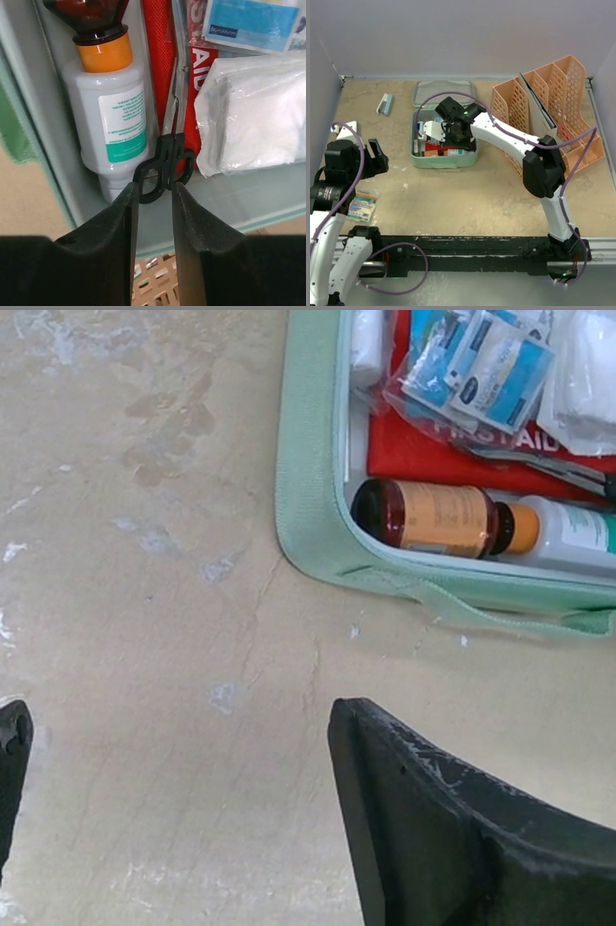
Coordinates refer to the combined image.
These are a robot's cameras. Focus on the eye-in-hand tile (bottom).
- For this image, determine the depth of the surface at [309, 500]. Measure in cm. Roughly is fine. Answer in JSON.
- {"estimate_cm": 31}
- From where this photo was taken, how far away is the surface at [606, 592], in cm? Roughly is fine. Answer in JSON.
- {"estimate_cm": 34}
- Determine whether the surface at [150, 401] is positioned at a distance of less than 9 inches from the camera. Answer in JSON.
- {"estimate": false}
